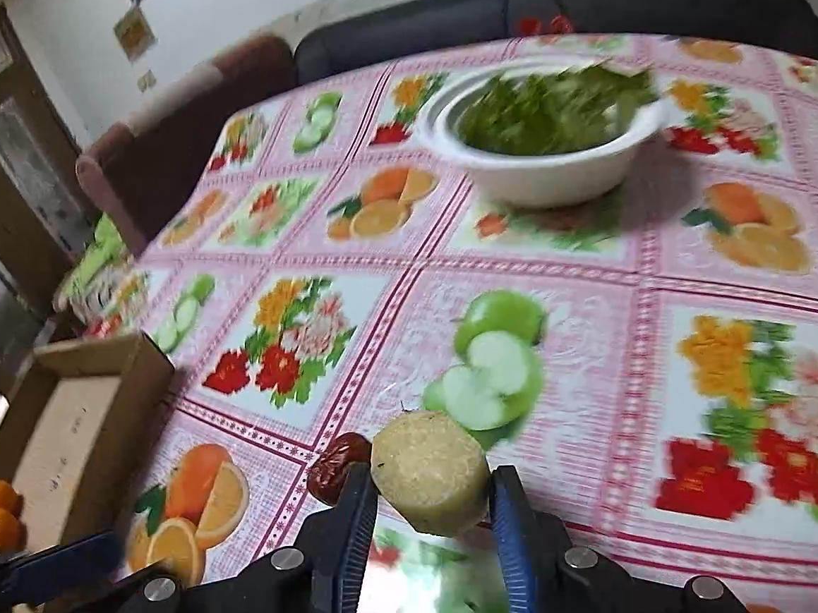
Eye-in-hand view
Question: Is the pale yellow round chunk small enough across to fit a 2 centimetres opening? Answer yes or no.
Answer: No

Question: How far back from the lens is the green fruit at [498, 310]? In cm, please. Leave out the unit.
Answer: 20.4

Question: Guess how far the box is from the lens. In cm, please. Leave out the unit.
Answer: 24.7

